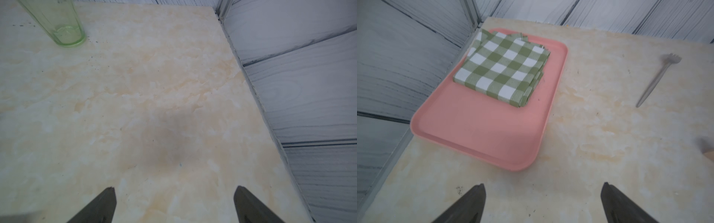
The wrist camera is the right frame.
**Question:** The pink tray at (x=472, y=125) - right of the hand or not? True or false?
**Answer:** false

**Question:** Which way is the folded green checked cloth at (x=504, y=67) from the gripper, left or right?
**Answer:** Left, that's it.

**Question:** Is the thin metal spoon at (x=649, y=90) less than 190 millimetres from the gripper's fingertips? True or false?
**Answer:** false

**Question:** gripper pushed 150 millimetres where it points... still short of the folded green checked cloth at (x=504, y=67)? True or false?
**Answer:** true

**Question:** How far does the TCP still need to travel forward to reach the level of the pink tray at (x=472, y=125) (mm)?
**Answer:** 119 millimetres more.

